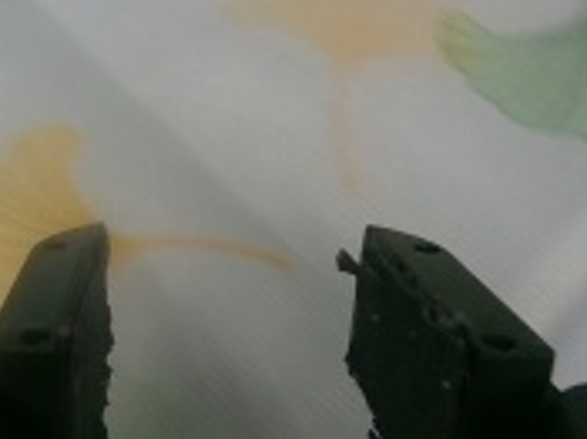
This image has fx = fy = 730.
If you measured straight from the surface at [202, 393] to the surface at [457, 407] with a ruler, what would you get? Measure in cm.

6.1

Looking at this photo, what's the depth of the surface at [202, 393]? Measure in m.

0.128

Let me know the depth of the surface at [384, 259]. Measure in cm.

9.7

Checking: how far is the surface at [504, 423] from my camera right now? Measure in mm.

78

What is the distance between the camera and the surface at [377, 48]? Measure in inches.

6.6

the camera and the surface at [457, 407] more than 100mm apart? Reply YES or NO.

NO

